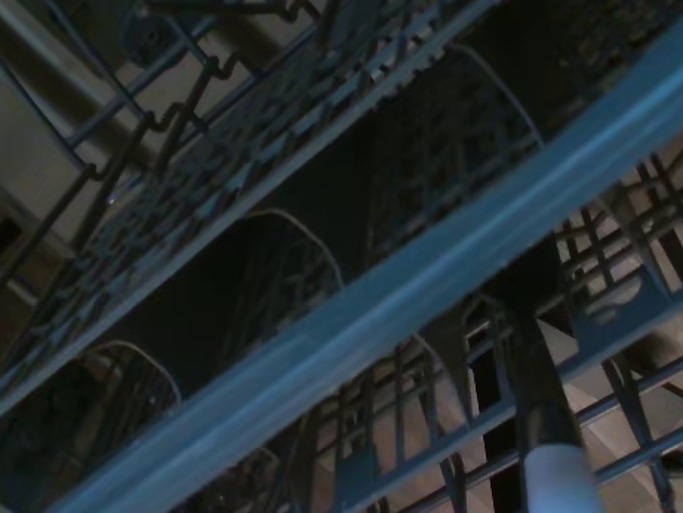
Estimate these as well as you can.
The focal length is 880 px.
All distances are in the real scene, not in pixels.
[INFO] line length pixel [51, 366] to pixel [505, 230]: 16.0 cm
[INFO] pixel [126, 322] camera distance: 25.9 cm
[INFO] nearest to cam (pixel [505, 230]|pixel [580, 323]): Pixel [505, 230]
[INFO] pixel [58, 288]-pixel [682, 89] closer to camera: Pixel [682, 89]
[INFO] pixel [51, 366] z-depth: 25.5 cm
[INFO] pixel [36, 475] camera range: 27.7 cm
